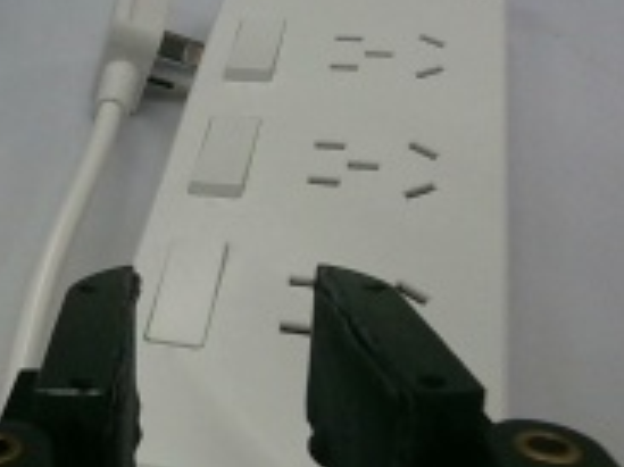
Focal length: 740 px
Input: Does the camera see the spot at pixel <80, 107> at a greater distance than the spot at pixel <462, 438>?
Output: yep
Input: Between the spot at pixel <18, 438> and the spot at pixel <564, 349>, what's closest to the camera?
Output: spot at pixel <18, 438>
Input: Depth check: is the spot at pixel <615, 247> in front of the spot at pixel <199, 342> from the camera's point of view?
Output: nope
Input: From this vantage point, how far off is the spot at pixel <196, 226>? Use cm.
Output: 18.3
